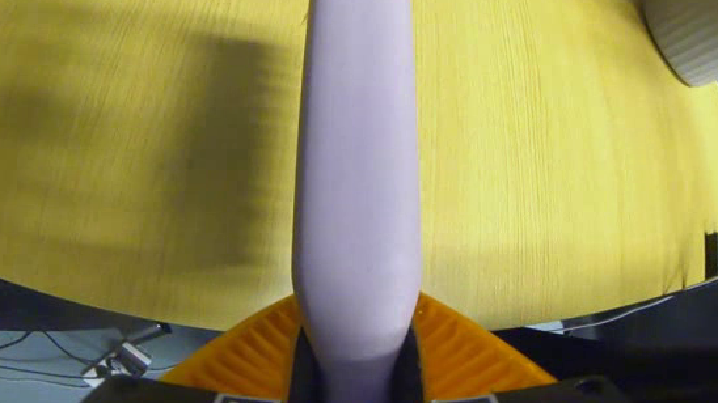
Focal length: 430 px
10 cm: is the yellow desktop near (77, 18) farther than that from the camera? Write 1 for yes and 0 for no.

1

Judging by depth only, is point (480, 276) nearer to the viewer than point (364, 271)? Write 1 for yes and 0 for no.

0

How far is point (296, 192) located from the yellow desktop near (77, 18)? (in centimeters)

about 20.4 cm

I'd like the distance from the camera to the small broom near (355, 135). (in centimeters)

about 11.2 cm

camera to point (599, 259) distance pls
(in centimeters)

about 31.7 cm

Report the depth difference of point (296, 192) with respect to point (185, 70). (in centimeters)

about -9.8 cm

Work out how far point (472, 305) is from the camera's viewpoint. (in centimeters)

about 26.5 cm

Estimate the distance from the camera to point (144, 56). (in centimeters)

about 20.5 cm

